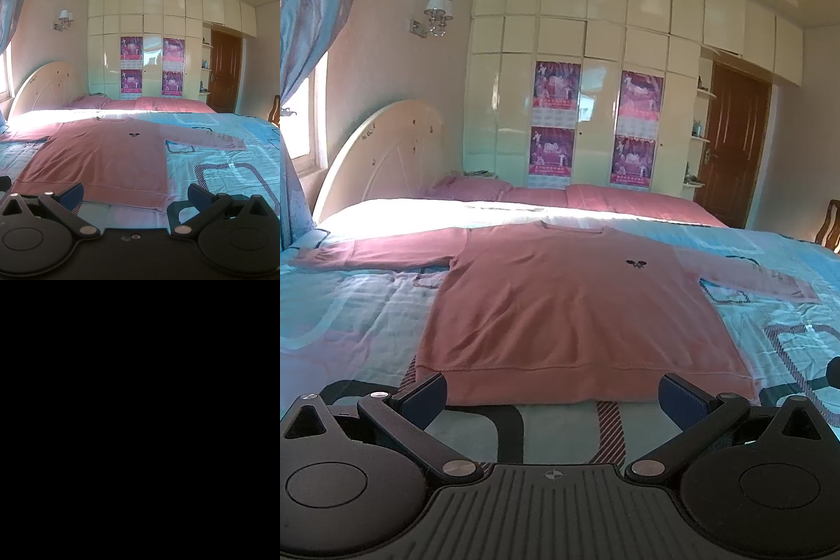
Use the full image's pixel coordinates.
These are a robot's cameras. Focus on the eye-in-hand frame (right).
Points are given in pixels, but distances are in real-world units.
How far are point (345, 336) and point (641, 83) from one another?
3.048m

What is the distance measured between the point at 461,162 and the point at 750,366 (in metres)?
2.782

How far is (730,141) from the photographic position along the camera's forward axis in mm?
3196

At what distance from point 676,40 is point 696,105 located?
79.0cm

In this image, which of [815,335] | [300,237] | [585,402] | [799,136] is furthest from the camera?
[799,136]

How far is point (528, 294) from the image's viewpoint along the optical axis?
54.4 cm

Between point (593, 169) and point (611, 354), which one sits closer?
point (611, 354)

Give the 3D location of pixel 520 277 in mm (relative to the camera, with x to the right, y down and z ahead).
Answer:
(-73, -4, 594)

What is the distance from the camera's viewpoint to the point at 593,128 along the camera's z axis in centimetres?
273.7

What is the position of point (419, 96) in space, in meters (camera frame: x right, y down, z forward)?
(-0.877, -1.176, 1.663)

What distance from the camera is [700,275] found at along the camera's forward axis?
66.1cm

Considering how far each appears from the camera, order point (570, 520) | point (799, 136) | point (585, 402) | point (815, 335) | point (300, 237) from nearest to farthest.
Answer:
point (570, 520), point (585, 402), point (815, 335), point (300, 237), point (799, 136)

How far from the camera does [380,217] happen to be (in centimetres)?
81.8

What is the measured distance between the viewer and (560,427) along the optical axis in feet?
1.047

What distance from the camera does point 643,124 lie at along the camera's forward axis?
2.734m

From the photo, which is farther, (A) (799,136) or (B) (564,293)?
(A) (799,136)

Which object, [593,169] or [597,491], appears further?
[593,169]

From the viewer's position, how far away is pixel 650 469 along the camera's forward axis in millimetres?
60

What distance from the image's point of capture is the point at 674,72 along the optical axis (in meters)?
2.454

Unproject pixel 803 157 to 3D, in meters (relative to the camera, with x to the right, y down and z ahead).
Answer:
(2.618, -1.376, 2.588)

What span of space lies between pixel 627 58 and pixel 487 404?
120.61 inches

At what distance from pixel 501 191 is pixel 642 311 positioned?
1924 millimetres

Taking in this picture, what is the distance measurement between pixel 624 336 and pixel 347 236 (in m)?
0.709
